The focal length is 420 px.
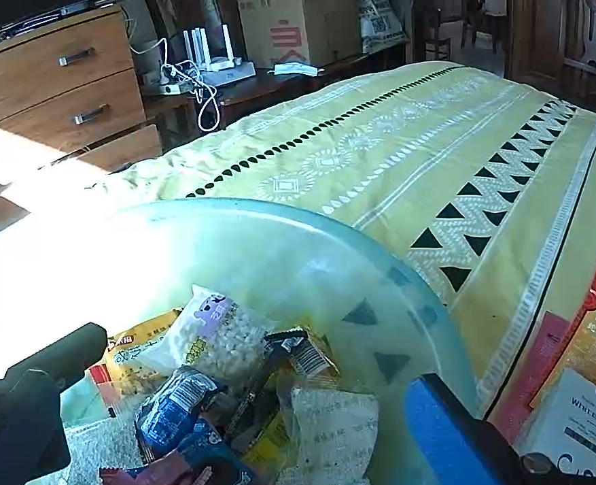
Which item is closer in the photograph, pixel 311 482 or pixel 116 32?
pixel 311 482

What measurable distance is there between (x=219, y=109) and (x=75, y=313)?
1.03 m

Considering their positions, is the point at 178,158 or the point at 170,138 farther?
the point at 170,138

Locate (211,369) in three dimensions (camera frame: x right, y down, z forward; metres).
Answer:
(-0.064, 0.095, 0.298)

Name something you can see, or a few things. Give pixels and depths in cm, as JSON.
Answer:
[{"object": "white box", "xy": [577, 422], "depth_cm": 17.1}, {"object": "yellow patterned bedspread", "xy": [440, 144], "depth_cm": 67.8}, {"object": "wooden dresser", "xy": [19, 109], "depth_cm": 86.5}]

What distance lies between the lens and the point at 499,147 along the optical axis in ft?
2.21

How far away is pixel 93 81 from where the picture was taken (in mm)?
990

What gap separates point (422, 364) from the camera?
24.3 centimetres

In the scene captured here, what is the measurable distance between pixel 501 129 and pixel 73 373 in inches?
32.40

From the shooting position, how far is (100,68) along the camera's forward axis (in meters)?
0.99

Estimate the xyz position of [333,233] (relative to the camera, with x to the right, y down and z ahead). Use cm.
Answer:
(2.7, -0.7, 32.1)

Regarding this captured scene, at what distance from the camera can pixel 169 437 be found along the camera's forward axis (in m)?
0.23

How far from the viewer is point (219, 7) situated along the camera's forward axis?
4.804ft

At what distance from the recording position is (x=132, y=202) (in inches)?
22.40

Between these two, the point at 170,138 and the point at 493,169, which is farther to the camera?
the point at 170,138

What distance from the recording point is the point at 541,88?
1.54 meters

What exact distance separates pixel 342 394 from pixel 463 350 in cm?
9.2

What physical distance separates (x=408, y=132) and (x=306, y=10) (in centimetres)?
91.2
